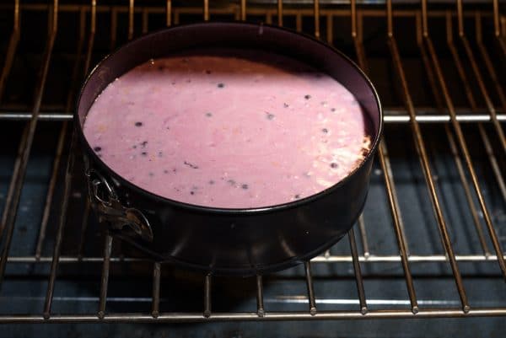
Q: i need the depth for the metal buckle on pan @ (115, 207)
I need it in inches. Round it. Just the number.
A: 30
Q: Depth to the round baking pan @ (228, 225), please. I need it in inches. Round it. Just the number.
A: 29
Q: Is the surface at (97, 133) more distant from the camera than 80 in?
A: No
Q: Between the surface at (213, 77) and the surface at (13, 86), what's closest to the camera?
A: surface at (213, 77)
